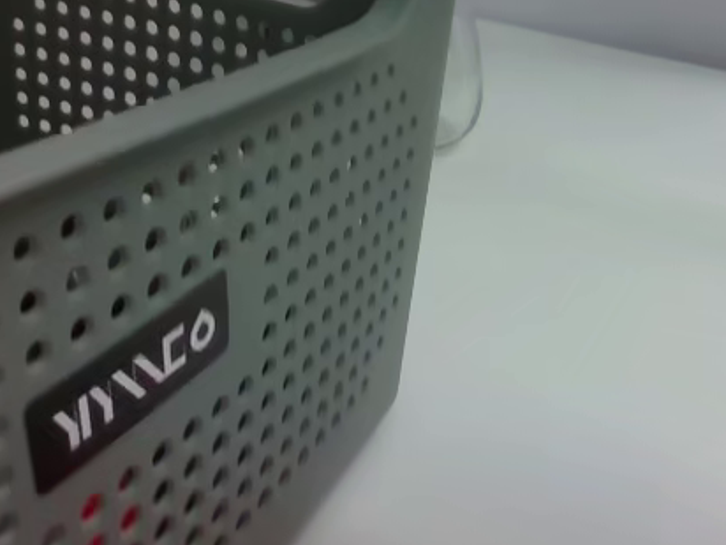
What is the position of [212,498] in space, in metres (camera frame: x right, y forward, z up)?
(-0.035, 0.256, -0.053)

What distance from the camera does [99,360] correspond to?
0.669 feet

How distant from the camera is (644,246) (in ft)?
1.722

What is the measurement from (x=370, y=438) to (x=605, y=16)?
1.954 ft

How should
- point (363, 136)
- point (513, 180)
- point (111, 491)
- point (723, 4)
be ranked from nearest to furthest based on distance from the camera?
1. point (111, 491)
2. point (363, 136)
3. point (513, 180)
4. point (723, 4)

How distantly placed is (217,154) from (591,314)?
0.273 meters

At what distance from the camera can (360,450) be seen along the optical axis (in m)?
0.361

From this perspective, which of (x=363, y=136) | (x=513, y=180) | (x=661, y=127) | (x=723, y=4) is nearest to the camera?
(x=363, y=136)

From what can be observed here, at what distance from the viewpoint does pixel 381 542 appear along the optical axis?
32.4 cm

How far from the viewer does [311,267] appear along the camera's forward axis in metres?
0.272

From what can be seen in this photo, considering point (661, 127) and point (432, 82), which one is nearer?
point (432, 82)

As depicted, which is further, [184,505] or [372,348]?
[372,348]

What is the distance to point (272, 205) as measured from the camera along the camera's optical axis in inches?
9.61

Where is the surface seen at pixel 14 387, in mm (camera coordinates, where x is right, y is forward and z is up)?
(-59, 187, -19)

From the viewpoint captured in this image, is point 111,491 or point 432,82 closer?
point 111,491

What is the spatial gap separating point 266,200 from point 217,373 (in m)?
0.040

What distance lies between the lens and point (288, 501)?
0.984ft

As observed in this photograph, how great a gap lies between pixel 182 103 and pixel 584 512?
20.6 cm

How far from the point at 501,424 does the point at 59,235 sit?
0.229m

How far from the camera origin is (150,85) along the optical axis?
16.58 inches

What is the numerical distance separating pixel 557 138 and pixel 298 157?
16.98 inches

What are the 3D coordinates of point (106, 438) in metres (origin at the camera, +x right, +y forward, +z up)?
(-0.049, 0.212, -0.032)

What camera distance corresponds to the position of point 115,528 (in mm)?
225
